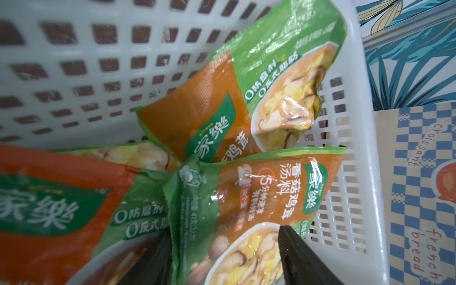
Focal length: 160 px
range to the green-and-orange packet at (84, 210) from gripper tips: 7.4cm
